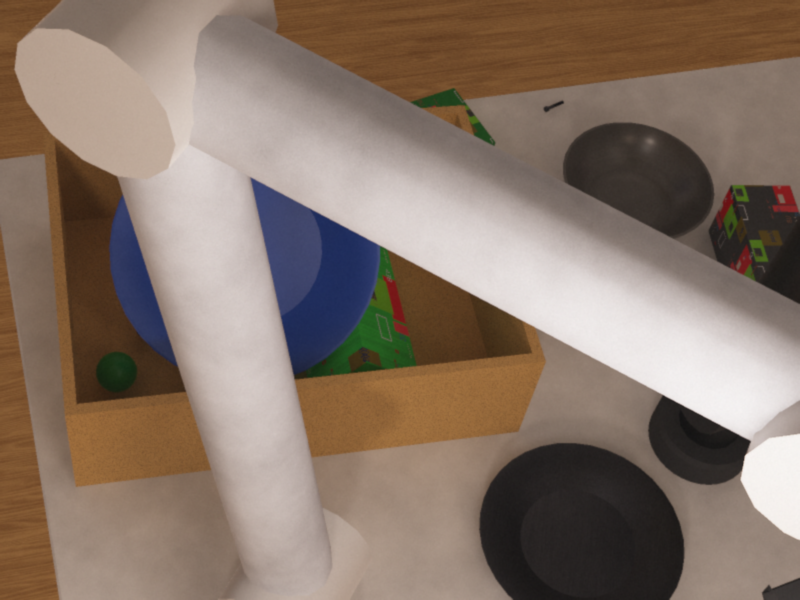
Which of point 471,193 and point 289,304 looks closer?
point 471,193

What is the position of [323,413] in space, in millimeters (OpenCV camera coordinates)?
(-65, 96, 1128)

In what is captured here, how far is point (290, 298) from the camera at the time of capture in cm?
116.3

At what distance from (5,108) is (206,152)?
6.411 feet

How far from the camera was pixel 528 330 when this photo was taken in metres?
1.151

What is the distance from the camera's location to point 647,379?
57.7cm

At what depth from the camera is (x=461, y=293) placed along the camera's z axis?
1312 mm

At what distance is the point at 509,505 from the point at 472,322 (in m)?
0.202

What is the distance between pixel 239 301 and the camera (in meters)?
0.699

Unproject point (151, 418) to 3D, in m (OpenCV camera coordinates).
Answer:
(-0.201, 0.096, 1.077)

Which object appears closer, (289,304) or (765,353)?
(765,353)

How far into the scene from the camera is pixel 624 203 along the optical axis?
1407 millimetres

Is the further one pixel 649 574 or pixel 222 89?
pixel 649 574

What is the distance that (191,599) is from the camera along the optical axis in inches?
43.22

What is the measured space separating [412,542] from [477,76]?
5.300 feet

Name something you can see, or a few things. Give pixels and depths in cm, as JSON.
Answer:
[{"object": "plate", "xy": [580, 528], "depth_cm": 117.6}]

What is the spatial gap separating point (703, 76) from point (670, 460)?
533 millimetres

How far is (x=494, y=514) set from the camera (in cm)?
116.1
